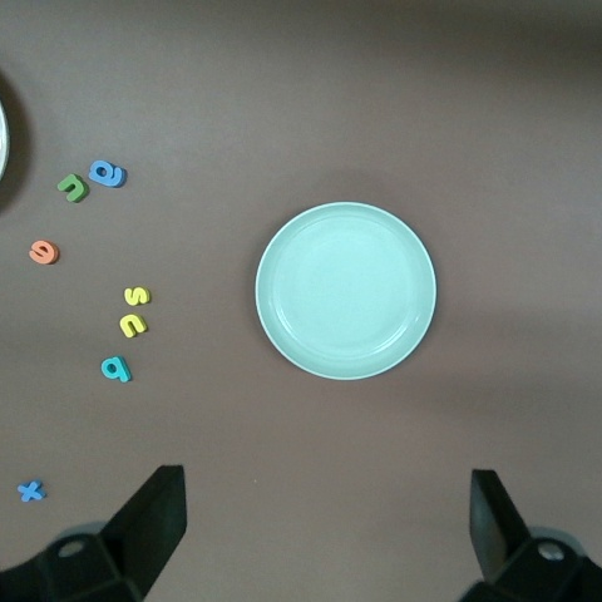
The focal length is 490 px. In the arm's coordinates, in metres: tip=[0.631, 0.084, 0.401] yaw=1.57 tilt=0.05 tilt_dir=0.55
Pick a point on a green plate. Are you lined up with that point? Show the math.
Green plate: pixel (345, 282)
Spot straight below the gripper: (343, 301)
Gap right in the picture ≈ 0.003 m
Gap up in the picture ≈ 0.021 m
Picture right, in the arm's axes = (cos(yaw), sin(yaw)) = (cos(1.57), sin(1.57)) = (0.001, 1.000)
Picture up, in the arm's axes = (-sin(yaw), cos(yaw)) = (-1.000, 0.001)
Move = gap right · picture right + gap up · picture up = 0.003 · (0.001, 1.000) + 0.021 · (-1.000, 0.001) = (-0.021, 0.003) m
Goal = tip + move = (0.631, 0.084) + (-0.021, 0.003) = (0.610, 0.087) m
Length of the move = √((-0.021)² + 0.003²) = 0.021 m
Lined up (within 0.02 m)? 0.021 ≥ 0.02, so no
